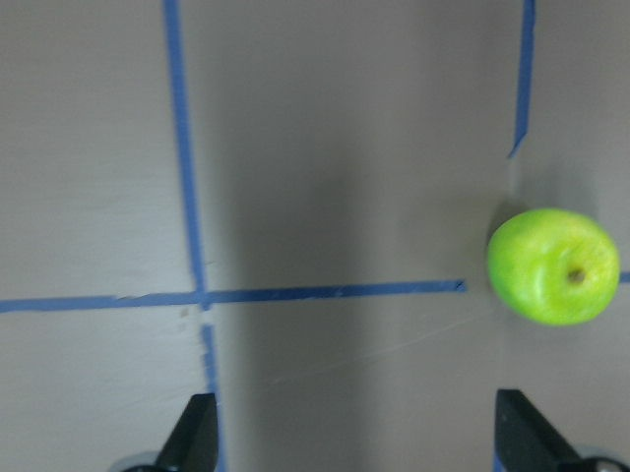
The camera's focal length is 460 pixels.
Gripper-to-green apple at pixel [552, 258] alignment offset, please. (Unit: centimeters) 14.2 right / 2.8 up
By how much should the gripper move forward to bring its tips level with the green apple at pixel [552, 258], in centimeters? Number only. 14.7
